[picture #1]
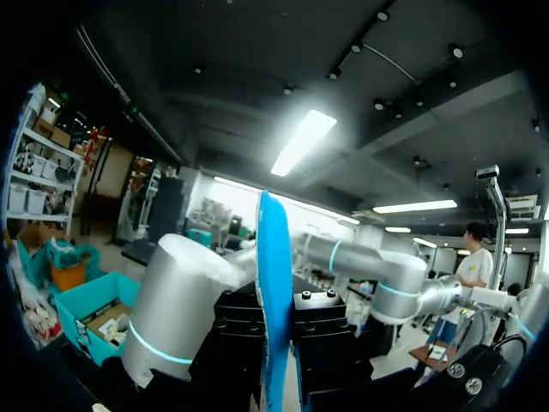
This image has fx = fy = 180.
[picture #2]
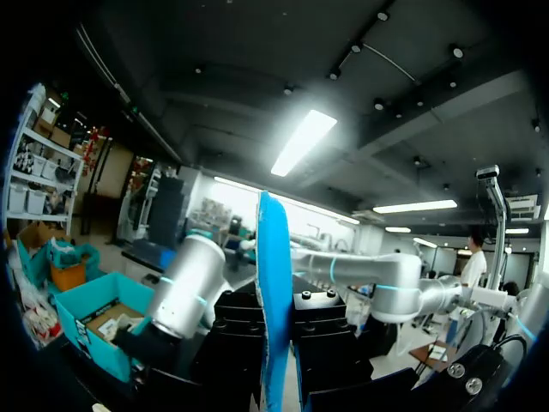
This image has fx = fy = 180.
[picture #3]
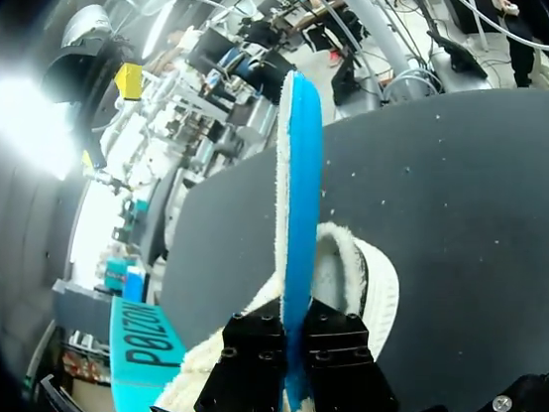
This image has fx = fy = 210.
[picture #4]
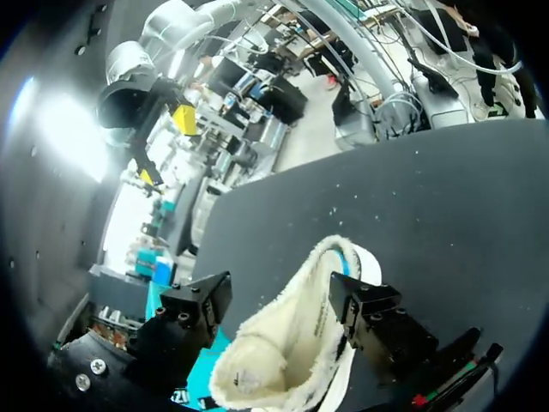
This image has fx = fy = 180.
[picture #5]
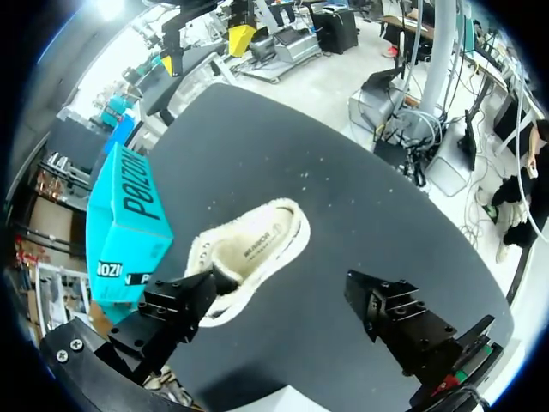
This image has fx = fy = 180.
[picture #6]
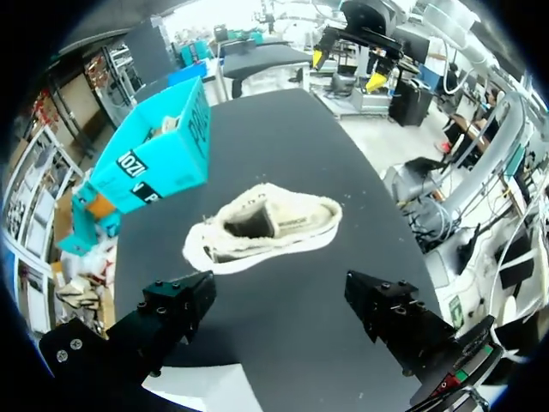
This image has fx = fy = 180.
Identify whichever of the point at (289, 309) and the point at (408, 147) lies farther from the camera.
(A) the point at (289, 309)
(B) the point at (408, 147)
B
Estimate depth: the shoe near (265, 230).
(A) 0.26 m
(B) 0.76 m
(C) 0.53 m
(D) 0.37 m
A
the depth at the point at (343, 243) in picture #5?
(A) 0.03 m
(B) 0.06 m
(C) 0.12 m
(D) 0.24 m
D
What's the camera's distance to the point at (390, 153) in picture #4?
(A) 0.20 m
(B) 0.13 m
A
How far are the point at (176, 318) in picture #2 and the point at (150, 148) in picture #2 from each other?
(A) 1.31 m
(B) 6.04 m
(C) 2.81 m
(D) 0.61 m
B
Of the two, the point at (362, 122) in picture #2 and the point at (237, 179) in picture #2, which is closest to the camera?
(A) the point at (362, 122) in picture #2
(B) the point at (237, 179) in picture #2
A
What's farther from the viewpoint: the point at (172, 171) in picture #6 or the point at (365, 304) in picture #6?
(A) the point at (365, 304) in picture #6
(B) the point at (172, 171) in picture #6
B
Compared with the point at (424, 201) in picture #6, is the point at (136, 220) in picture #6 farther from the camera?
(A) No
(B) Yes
A
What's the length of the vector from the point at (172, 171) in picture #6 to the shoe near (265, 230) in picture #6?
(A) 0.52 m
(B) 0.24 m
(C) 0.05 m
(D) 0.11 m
B
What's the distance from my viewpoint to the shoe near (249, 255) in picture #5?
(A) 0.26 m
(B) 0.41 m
A
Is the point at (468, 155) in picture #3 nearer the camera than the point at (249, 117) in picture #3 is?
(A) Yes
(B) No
A
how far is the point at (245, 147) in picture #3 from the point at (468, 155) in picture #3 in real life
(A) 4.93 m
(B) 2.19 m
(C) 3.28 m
B
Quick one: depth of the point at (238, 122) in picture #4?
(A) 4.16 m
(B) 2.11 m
B
